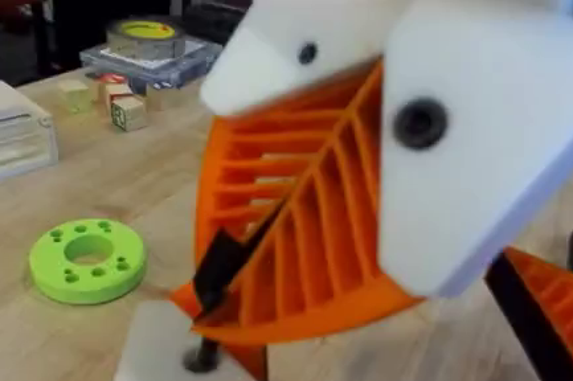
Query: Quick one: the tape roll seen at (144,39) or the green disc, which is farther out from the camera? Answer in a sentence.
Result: When the green disc and the tape roll seen at (144,39) are compared by camera distance, the farther is the tape roll.
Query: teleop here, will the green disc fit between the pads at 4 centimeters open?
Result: no
